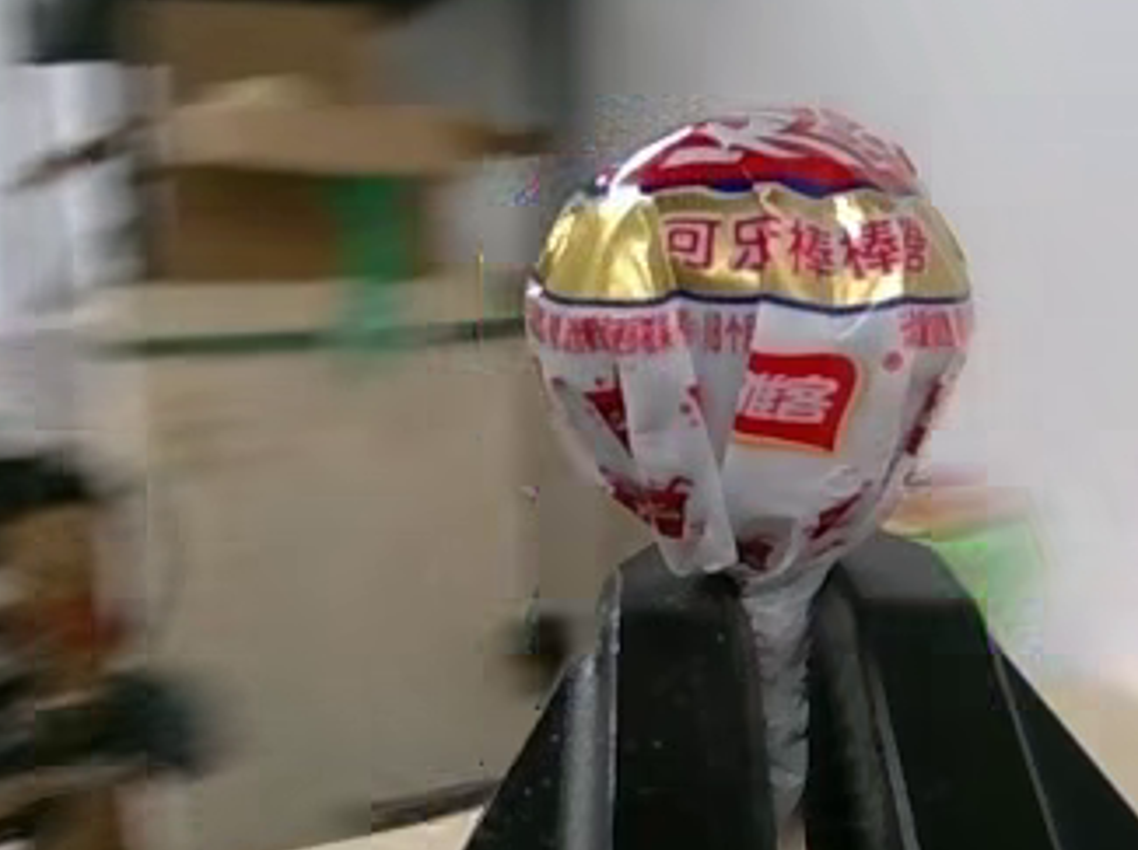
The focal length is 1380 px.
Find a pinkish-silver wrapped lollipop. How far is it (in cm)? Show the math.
Location: (758, 365)
Edges: (638, 524), (971, 330)
Size in pixels = √((971 - 638)² + (524 - 330)²) = 385 px
Real size ≈ 2.3 cm
Distance from the camera = focal length × real size / size in pixels = 1380 × 2.3 / 385 = 8.2 cm
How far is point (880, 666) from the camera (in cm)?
7.2
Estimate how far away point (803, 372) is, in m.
0.078
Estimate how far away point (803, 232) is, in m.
0.080
